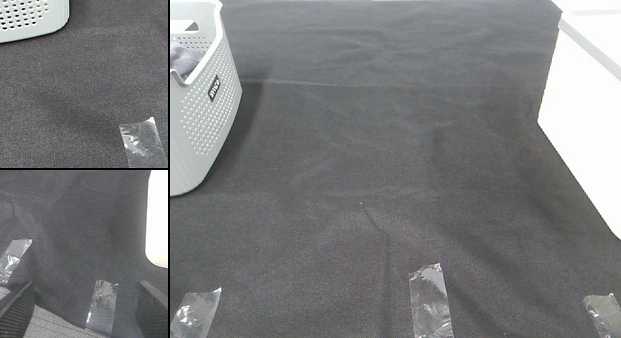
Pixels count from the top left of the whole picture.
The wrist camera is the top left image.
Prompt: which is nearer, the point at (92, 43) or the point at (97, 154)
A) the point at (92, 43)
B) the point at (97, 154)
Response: B) the point at (97, 154)

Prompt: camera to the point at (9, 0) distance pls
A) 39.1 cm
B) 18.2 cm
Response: A) 39.1 cm

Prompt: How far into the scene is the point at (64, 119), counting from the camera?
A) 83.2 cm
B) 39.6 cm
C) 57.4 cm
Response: B) 39.6 cm

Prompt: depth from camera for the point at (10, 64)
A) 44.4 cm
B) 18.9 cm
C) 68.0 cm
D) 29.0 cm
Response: A) 44.4 cm

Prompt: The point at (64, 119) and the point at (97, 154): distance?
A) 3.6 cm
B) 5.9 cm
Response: B) 5.9 cm

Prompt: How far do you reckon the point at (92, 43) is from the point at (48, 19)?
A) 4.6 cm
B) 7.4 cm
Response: B) 7.4 cm

